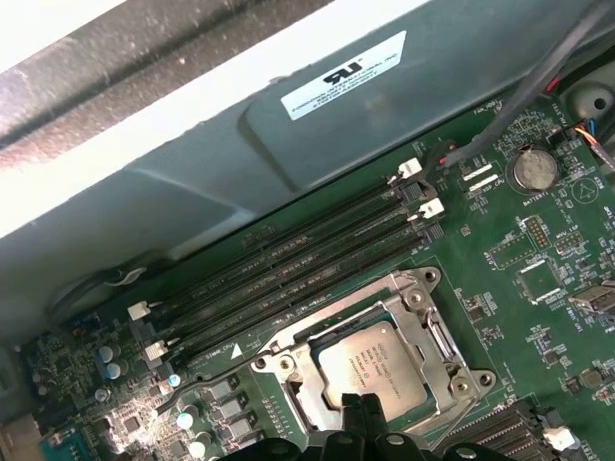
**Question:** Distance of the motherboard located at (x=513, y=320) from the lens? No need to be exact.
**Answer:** Approx. 18 cm

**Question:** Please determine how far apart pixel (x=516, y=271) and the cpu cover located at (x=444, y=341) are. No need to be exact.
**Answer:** Approx. 5 cm

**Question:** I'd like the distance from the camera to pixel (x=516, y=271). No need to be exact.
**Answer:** Approx. 18 cm

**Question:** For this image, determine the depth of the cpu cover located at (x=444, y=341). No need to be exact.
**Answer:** Approx. 18 cm

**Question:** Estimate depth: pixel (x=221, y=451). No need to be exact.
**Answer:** Approx. 19 cm

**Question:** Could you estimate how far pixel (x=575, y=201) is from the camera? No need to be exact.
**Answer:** Approx. 18 cm

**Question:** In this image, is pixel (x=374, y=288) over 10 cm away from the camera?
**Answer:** Yes

